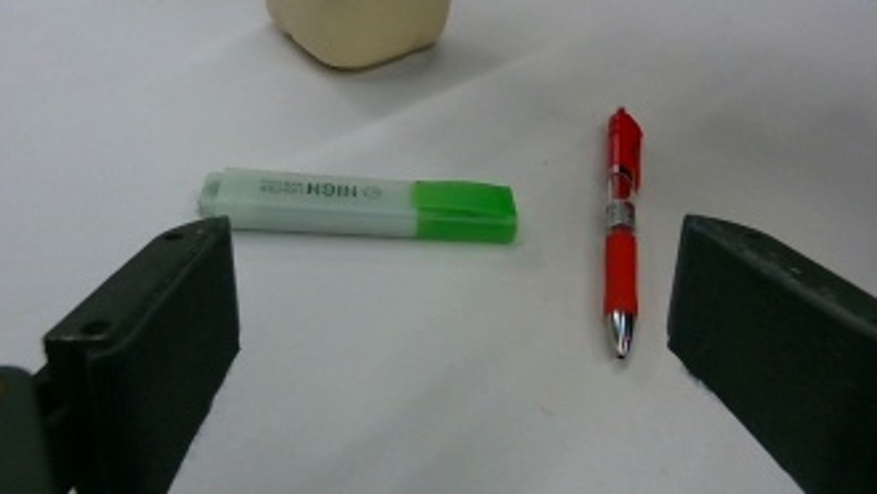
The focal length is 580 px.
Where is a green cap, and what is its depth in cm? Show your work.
Location: (466, 211)
Endpoints: (417, 208), (515, 214)
Size in pixels = sqrt((515 - 417)^2 + (214 - 208)^2) = 98 px
Real size ≈ 3.9 cm
Depth = focal length * real size / size in pixels = 580 * 3.9 / 98 = 23.1 cm
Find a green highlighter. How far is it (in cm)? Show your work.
Location: (269, 200)
Endpoints: (200, 196), (513, 214)
Size in pixels = sqrt((513 - 200)^2 + (214 - 196)^2) = 314 px
Real size ≈ 11.9 cm
Depth = focal length * real size / size in pixels = 580 * 11.9 / 314 = 22.0 cm
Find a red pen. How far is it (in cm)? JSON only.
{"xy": [625, 134], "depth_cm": 27.5}
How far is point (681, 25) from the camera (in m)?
0.393
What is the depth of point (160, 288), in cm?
7.5
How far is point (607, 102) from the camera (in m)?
0.314
